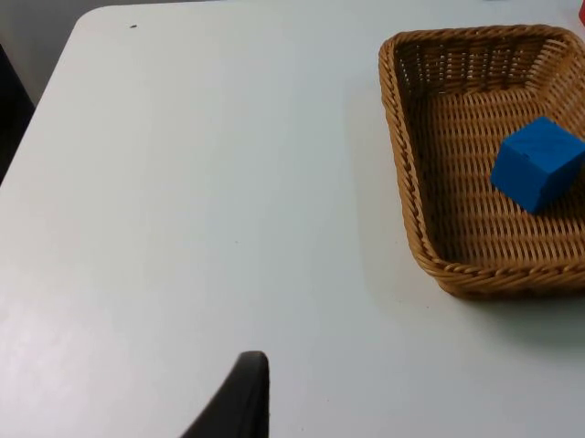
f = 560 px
Operator: How far from the camera would you say point [276, 365] is? In m, please.
Robot: approx. 0.429 m
Operator: Distance of point [382, 134] from camera < 1 m? Answer yes or no.
Robot: yes
Operator: Give the depth of point [269, 128] relative to the camera. In m, please.
Robot: approx. 0.599 m
Operator: Tell me if point [371, 255] is nearer to the camera than 0.2 m. Answer yes or no.
Robot: no
Operator: Determine whether point [307, 85] or point [367, 199] is closer to the camera.
Robot: point [367, 199]
Operator: How far are point [139, 296] and point [367, 199] from each other? In m, please.
Robot: approx. 0.224 m
Operator: Please verify whether the lens is less than 1 m from point [139, 296]. Answer yes or no.
Robot: yes
